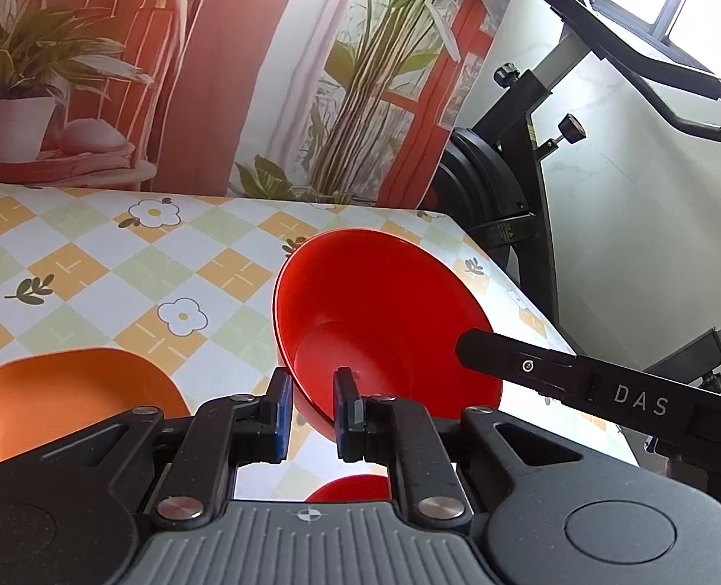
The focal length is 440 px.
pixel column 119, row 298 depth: 318 mm.
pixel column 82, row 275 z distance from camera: 315 mm.
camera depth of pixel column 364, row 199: 748 mm.
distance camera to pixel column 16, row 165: 386 mm.
